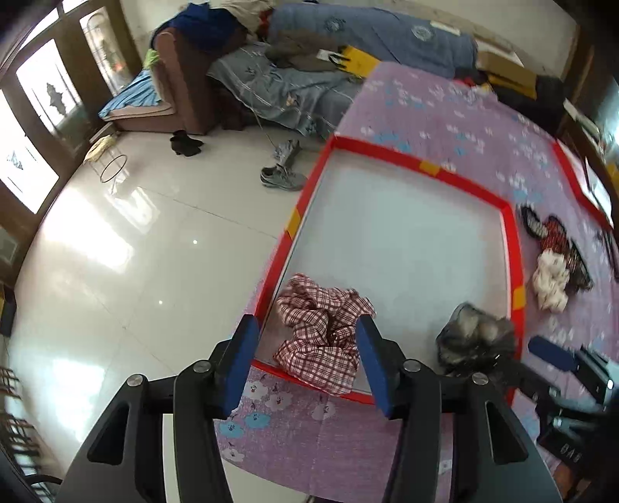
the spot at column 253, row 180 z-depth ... 131 cm
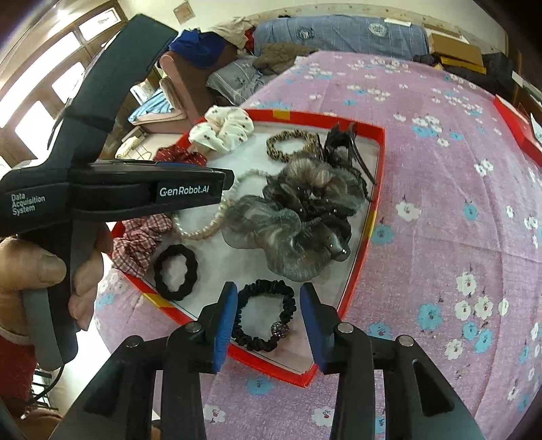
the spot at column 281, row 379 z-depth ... 11 cm
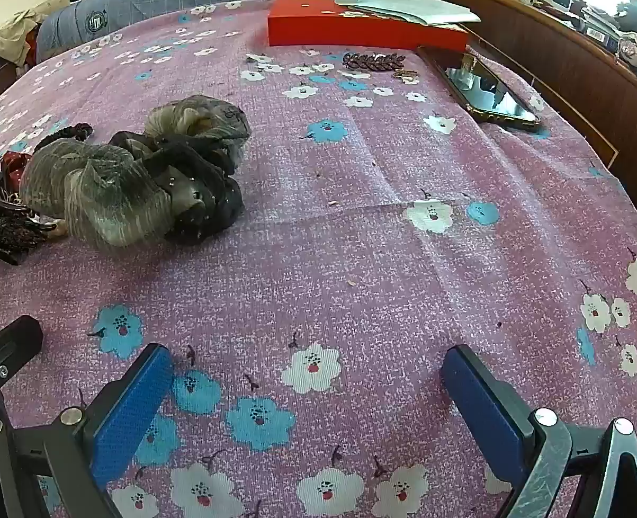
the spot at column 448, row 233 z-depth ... 15 cm
